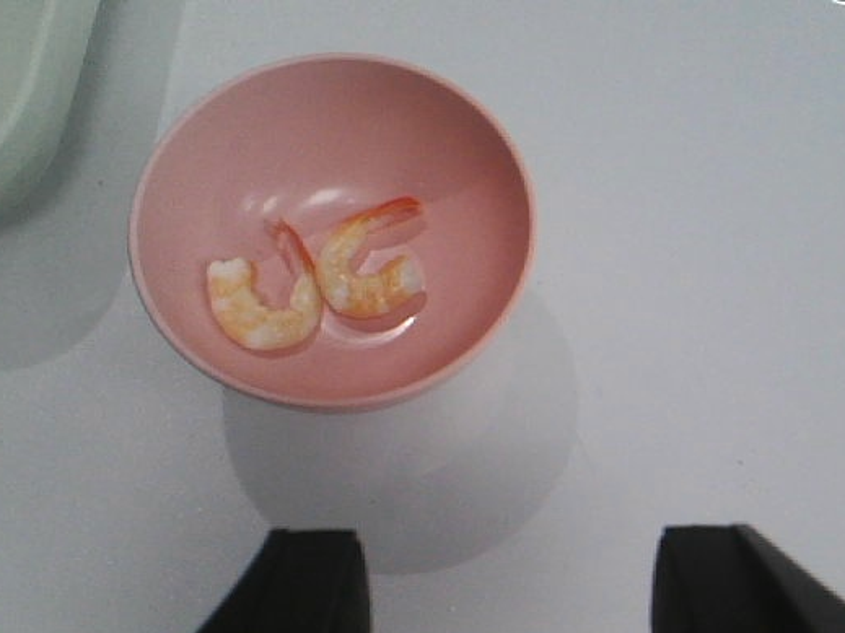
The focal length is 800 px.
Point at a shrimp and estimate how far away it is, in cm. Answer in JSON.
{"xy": [258, 326], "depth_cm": 29.6}
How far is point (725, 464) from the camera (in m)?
0.312
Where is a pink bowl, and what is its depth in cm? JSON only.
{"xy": [308, 142], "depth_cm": 30.8}
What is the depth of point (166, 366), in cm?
31.3
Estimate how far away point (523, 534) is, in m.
0.299
